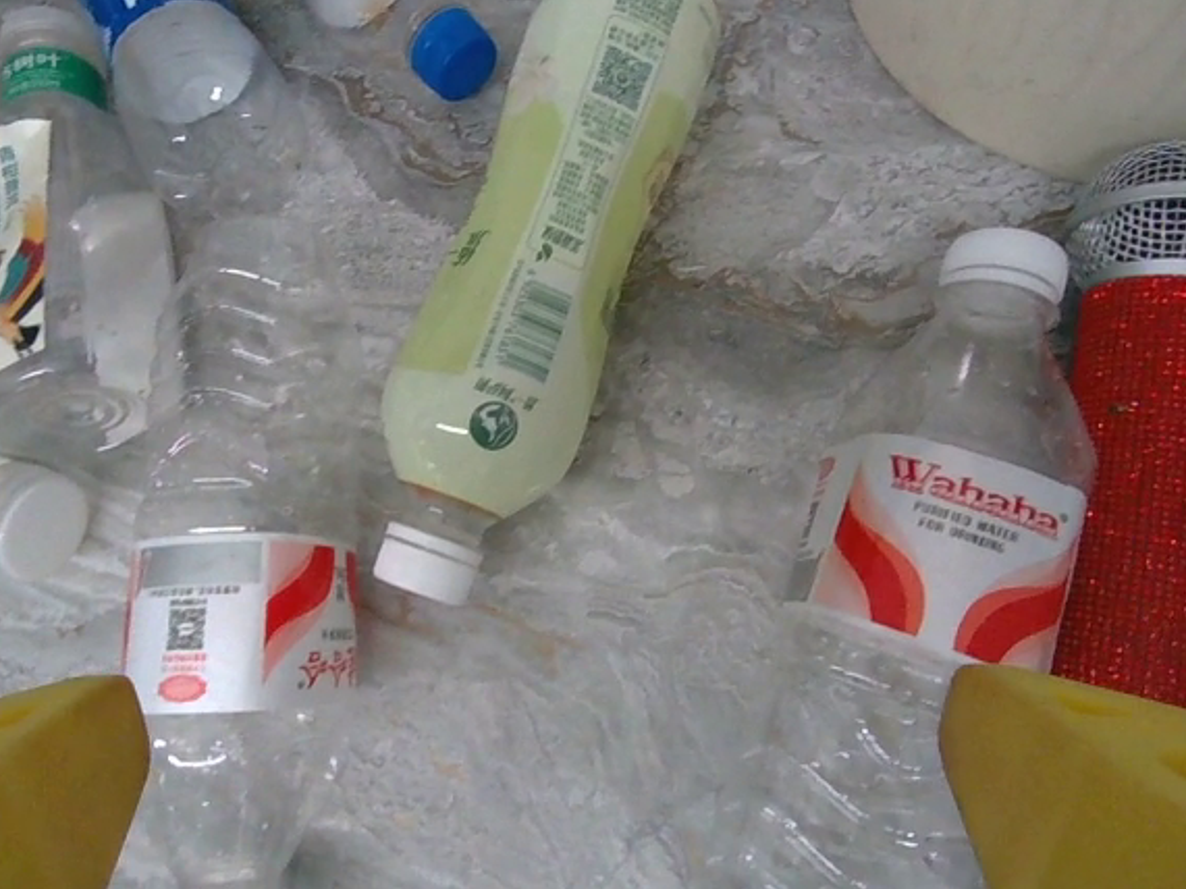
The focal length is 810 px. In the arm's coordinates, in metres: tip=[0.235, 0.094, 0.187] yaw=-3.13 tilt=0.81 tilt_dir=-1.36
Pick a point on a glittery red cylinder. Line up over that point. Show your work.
Glittery red cylinder: at (1137, 487)
Where the gripper would land: (662, 698)
Error right in the image ≈ 0.127 m
Error up in the image ≈ 0.048 m
Image right, in the arm's axes = (cos(yaw), sin(yaw)) = (cos(-3.13), sin(-3.13)) = (-1.000, -0.012)
Image up, in the arm's axes = (-sin(yaw), cos(yaw)) = (0.012, -1.000)
Move = error right × image right + error up × image up = 0.127 × (-1.000, -0.012) + 0.048 × (0.012, -1.000) = (-0.126, -0.050) m
Goal = tip + move = (0.235, 0.094) + (-0.126, -0.050) = (0.109, 0.044) m
Distance to move = √((-0.126)² + (-0.050)²) = 0.136 m
Already lined up (within 0.02 m)? 0.136 ≥ 0.02, so no
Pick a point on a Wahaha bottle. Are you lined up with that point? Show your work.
Wahaha bottle: at (950, 528)
Where the gripper would land: (662, 698)
Error right in the image ≈ 0.074 m
Error up in the image ≈ 0.036 m
Image right, in the arm's axes = (cos(yaw), sin(yaw)) = (cos(-3.13), sin(-3.13)) = (-1.000, -0.012)
Image up, in the arm's axes = (-sin(yaw), cos(yaw)) = (0.012, -1.000)
Move = error right × image right + error up × image up = 0.074 × (-1.000, -0.012) + 0.036 × (0.012, -1.000) = (-0.074, -0.037) m
Goal = tip + move = (0.235, 0.094) + (-0.074, -0.037) = (0.161, 0.057) m
Distance to move = √((-0.074)² + (-0.037)²) = 0.083 m
Lined up (within 0.02 m)? 0.083 ≥ 0.02, so no
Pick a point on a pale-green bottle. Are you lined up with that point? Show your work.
Pale-green bottle: at (565, 217)
Where the gripper would land: (662, 698)
Error right in the image ≈ -0.014 m
Error up in the image ≈ 0.136 m
Image right, in the arm's axes = (cos(yaw), sin(yaw)) = (cos(-3.13), sin(-3.13)) = (-1.000, -0.012)
Image up, in the arm's axes = (-sin(yaw), cos(yaw)) = (0.012, -1.000)
Move = error right × image right + error up × image up = -0.014 × (-1.000, -0.012) + 0.136 × (0.012, -1.000) = (0.016, -0.136) m
Goal = tip + move = (0.235, 0.094) + (0.016, -0.136) = (0.251, -0.042) m
Distance to move = √(0.016² + (-0.136)²) = 0.137 m
Lined up (within 0.02 m)? 0.137 ≥ 0.02, so no
